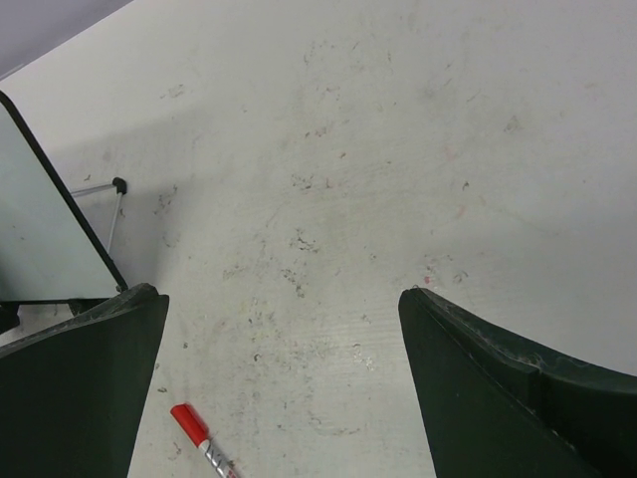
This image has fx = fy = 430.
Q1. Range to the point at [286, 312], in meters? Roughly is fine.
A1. Approximately 0.35 m.

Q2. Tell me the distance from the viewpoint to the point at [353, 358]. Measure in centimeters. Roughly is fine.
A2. The point at [353, 358] sits about 32 cm away.

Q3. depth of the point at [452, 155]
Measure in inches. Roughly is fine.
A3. It's roughly 13 in from the lens.

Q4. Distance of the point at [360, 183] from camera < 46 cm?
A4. Yes.

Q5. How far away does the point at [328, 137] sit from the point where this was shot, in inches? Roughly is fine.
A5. Somewhere near 15 in.

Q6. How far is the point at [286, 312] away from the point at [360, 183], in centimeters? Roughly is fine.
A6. roughly 12 cm

